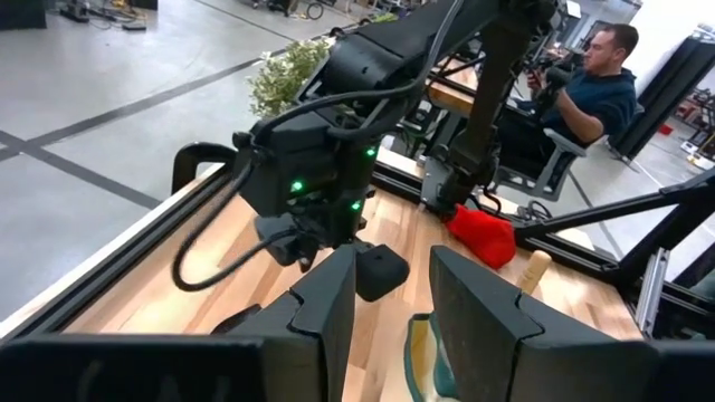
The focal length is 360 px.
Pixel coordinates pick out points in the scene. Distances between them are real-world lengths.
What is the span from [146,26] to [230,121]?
1.851 metres

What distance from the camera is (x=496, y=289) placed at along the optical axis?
2.91 inches

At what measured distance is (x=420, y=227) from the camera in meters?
0.659

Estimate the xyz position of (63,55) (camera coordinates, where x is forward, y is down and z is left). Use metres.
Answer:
(2.503, -1.045, 2.078)

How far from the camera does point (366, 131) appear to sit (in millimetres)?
285

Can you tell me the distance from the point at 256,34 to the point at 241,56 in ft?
3.377

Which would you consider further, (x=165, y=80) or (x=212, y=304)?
(x=165, y=80)

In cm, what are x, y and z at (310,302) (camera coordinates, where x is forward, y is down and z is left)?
(6.9, 1.9, 1.0)

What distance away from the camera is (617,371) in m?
0.038

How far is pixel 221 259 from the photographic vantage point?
45.1 centimetres

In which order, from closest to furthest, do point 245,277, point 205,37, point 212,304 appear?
1. point 212,304
2. point 245,277
3. point 205,37

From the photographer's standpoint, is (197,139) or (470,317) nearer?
(470,317)

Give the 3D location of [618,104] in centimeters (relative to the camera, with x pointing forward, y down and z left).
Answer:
(184.0, -51.5, -133.1)

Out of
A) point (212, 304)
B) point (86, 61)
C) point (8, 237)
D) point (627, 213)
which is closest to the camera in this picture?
point (212, 304)

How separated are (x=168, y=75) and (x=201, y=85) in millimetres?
254

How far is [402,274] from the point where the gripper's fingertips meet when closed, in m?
0.262

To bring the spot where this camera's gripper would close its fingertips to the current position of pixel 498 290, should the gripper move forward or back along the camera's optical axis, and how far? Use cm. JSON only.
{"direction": "back", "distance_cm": 3.6}

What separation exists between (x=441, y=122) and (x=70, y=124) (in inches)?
77.68

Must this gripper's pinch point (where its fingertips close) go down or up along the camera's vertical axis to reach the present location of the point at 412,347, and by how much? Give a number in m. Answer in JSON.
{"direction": "down", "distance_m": 0.106}

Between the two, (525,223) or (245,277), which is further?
(525,223)

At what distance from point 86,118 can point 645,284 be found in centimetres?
255.0

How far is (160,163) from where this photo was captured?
191.7 centimetres

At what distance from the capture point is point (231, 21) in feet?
14.833

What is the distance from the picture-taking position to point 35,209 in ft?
4.713

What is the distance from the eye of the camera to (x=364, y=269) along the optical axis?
1.132 feet

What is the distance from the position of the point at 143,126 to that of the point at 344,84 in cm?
227.1

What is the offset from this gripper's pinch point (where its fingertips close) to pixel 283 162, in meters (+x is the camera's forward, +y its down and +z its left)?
(0.157, -0.050, 0.066)
